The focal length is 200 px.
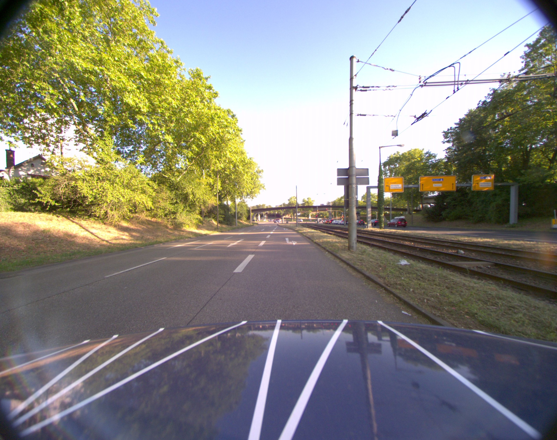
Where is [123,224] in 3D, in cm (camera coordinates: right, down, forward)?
(-1362, 23, 1708)

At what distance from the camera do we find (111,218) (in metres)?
14.7

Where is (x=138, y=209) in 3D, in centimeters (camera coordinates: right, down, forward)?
(-1094, -99, 1515)

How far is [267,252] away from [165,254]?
5700 mm

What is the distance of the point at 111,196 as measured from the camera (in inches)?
544

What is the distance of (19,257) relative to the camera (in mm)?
8417

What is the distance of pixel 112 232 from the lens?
1508cm

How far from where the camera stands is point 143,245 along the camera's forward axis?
1374cm

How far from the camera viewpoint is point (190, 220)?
2749 centimetres

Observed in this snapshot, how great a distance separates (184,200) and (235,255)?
19032 millimetres

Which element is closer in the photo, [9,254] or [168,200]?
[9,254]

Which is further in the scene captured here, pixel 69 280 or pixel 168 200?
pixel 168 200

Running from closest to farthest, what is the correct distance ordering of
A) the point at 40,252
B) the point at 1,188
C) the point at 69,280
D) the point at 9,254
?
1. the point at 69,280
2. the point at 9,254
3. the point at 40,252
4. the point at 1,188

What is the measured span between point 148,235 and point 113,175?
18.6 ft

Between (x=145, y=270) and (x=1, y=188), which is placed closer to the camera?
(x=145, y=270)

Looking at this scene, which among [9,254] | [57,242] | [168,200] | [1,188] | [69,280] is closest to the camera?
[69,280]

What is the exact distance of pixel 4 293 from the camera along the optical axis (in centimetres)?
509

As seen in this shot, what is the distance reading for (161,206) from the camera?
23283 mm

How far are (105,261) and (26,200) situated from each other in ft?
46.3

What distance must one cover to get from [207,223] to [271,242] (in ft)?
81.4

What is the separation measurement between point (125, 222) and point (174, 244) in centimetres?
645

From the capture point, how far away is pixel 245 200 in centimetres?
7733

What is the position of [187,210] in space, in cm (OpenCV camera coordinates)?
(-1231, -151, 2615)
